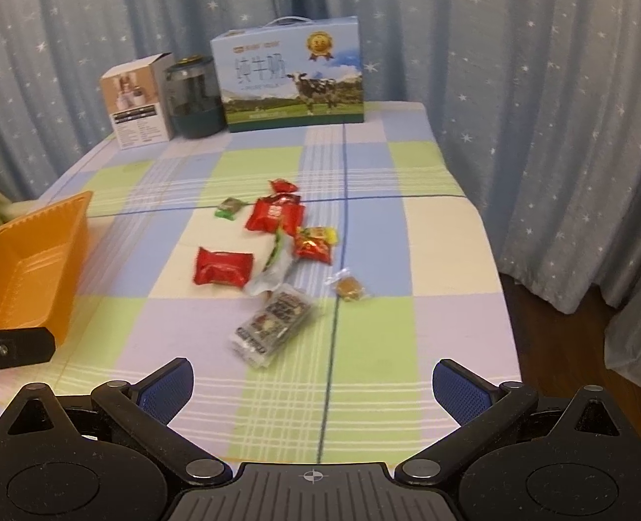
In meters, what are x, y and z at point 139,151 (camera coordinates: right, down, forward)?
(-0.395, -0.240, 0.715)

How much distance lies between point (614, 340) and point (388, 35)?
4.092 ft

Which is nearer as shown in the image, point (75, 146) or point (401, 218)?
point (401, 218)

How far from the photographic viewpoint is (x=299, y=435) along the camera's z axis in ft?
0.890

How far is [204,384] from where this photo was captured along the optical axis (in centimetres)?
31.2

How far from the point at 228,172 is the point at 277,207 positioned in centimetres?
18.3

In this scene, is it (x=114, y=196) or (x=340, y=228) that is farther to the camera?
(x=114, y=196)

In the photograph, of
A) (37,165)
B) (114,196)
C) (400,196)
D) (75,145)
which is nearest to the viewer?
(400,196)

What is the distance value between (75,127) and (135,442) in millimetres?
1238

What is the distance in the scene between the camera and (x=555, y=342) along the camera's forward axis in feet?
3.659

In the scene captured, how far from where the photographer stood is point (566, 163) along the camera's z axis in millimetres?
917

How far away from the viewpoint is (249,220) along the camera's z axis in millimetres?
451

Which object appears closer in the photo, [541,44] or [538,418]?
[538,418]

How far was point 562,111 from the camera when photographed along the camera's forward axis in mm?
825

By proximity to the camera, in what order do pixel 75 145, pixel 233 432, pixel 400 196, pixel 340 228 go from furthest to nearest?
pixel 75 145 > pixel 400 196 > pixel 340 228 > pixel 233 432

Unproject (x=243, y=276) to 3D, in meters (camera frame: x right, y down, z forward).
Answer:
(-0.082, 0.016, 0.390)

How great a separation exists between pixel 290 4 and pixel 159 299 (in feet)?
2.249

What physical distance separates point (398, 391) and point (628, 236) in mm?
1255

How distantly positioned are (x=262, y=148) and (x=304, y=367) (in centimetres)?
44.5

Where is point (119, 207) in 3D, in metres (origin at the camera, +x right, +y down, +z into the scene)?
(-0.336, -0.091, 0.552)

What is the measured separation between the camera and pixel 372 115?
0.713 metres

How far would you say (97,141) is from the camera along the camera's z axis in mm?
993

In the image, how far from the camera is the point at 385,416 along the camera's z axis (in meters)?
0.277
